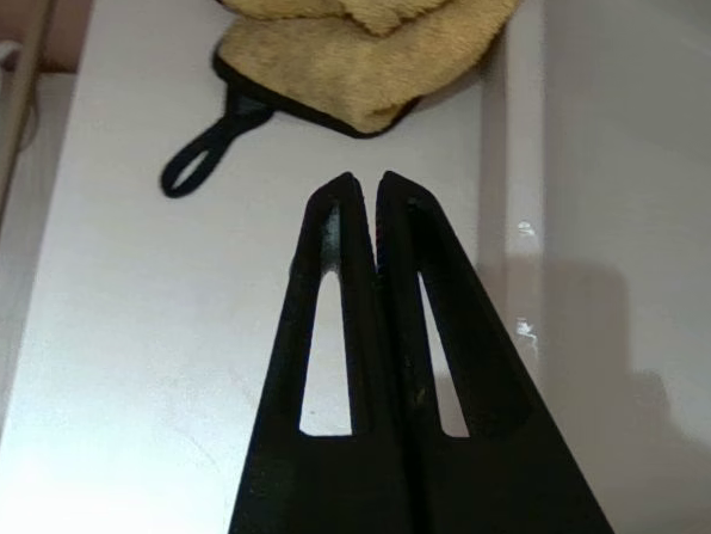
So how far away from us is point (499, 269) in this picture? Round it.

Point (499, 269) sits about 31 centimetres away.

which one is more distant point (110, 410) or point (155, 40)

The more distant is point (155, 40).

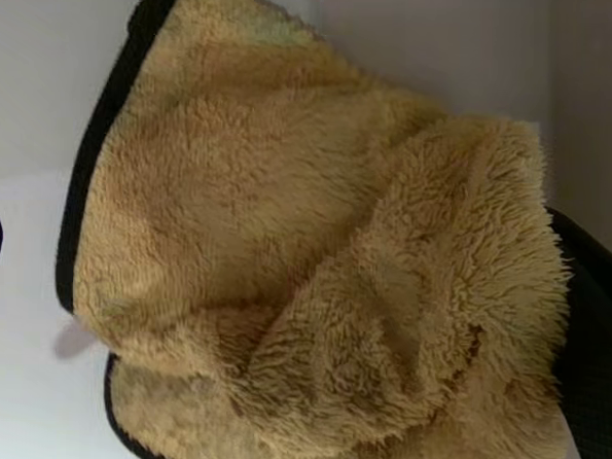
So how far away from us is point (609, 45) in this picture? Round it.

Point (609, 45) sits about 17 centimetres away.

